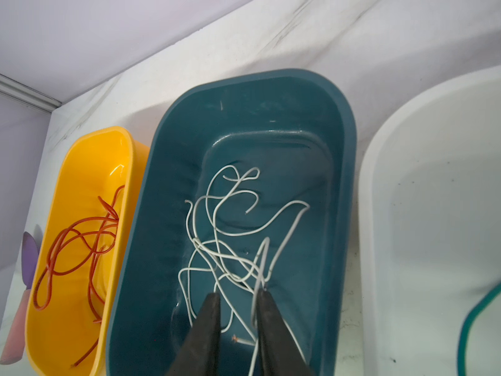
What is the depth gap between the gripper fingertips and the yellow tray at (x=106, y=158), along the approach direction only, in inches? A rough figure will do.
Around 9 in to go.

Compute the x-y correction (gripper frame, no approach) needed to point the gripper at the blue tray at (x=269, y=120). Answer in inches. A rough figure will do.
Move the gripper 1 in right and 2 in up.

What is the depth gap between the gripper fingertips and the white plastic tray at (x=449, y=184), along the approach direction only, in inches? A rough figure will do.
Around 2 in to go.

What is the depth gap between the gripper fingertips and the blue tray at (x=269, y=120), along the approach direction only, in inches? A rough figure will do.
Around 5 in to go.

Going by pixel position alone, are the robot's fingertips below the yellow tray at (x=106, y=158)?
Yes.

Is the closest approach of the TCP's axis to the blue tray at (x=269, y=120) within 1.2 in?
No

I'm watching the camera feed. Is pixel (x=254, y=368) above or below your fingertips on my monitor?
In the picture, pixel (x=254, y=368) is below the fingertips.

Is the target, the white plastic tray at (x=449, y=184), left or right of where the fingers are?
That's right.

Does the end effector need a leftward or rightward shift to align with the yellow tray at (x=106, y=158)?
Left.

